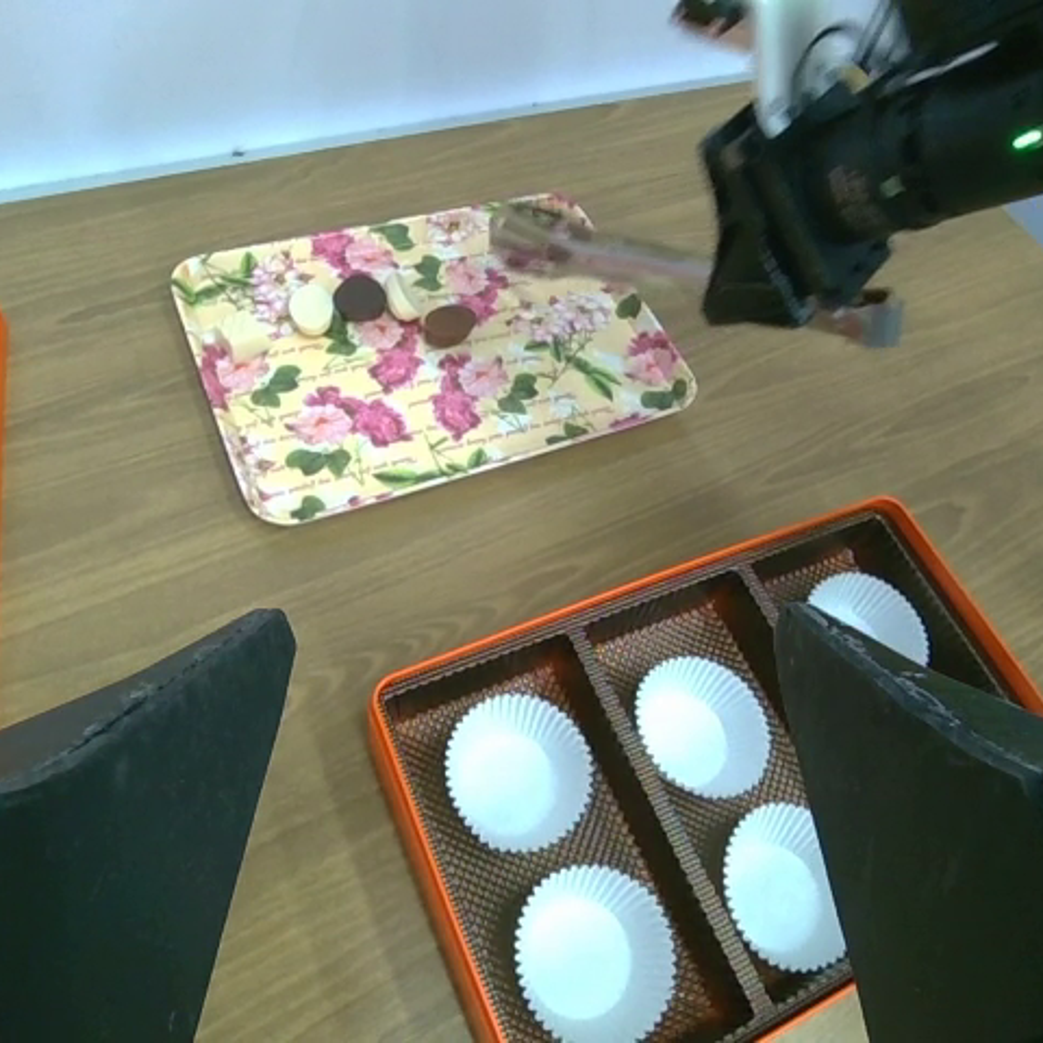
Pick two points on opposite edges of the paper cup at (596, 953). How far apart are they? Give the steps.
Physical size ≈ 6.9 cm
Endpoints: (516, 953), (672, 953)
Size in pixels = 672 - 516 = 156 px
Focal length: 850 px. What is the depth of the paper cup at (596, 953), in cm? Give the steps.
Distance from the camera = focal length * physical size / size in pixels = 850 * 6.9 / 156 = 37.6 cm
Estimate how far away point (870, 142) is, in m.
0.34
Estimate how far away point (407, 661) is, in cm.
44.4
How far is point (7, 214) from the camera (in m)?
0.55
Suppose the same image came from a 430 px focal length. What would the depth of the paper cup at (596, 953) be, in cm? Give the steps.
Distance from the camera = focal length * physical size / size in pixels = 430 * 6.9 / 156 = 19.0 cm
